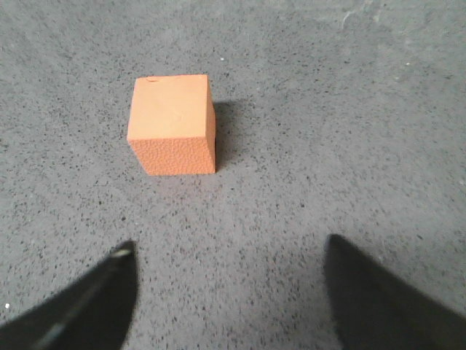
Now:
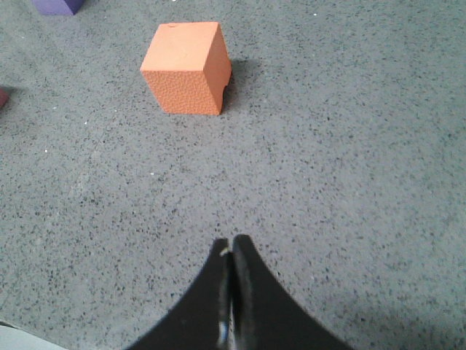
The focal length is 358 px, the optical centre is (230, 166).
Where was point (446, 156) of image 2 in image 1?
[208, 217]
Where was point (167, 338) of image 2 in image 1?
on the gripper
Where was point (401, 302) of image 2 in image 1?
out of view
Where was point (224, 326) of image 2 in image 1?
on the gripper
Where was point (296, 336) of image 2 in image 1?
on the gripper
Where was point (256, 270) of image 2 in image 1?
on the gripper
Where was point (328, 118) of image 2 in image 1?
[100, 202]
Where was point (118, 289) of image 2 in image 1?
out of view
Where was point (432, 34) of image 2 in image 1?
hidden
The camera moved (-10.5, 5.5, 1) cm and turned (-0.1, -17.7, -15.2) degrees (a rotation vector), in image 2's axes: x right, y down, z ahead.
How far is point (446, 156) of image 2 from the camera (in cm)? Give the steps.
Match in image 1: (208, 217)
Lens distortion: small
Corrected for the turn = (208, 217) rotated by (0.1, 17.7, 15.2) degrees = (306, 225)
Parallax in x = 306 - 446 = -140 px
Pixels from centre = 306 - 230 = 76 px
Depth = (focal length × move right - pixels from centre × move ahead) / parallax = (358 × (-10.5) - 76 × 1) / (-140) = (-3759 - 76) / (-140) = -3835 / (-140) = 27.4 cm
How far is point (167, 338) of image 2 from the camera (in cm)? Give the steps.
Match in image 1: it moves with the camera, so can't triangulate
Estimated depth ≈ 6.4 cm
